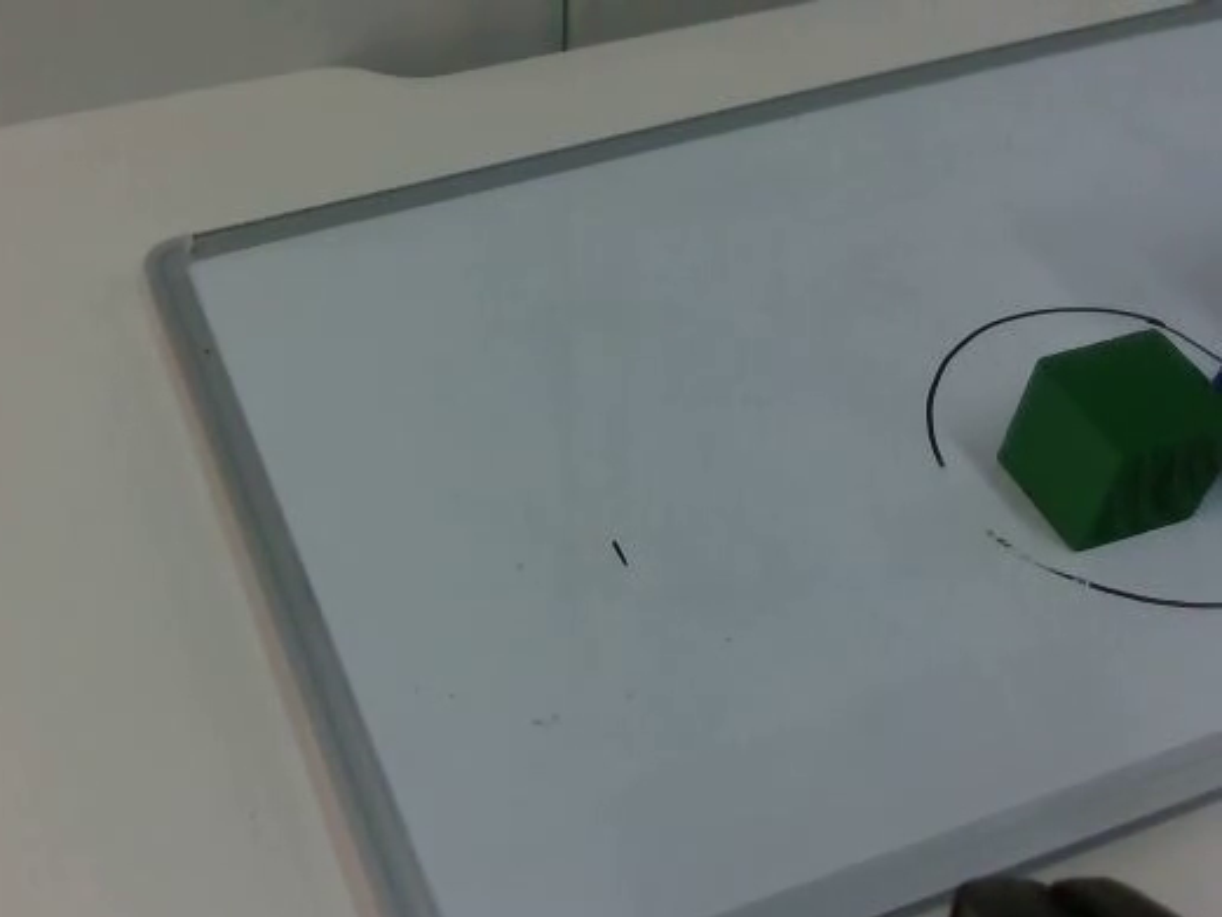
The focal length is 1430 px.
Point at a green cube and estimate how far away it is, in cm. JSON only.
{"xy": [1115, 432], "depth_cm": 47.3}
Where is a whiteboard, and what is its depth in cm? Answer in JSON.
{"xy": [688, 678], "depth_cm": 47.1}
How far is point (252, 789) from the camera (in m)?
0.448
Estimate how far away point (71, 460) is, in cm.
54.5
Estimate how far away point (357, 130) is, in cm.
69.4
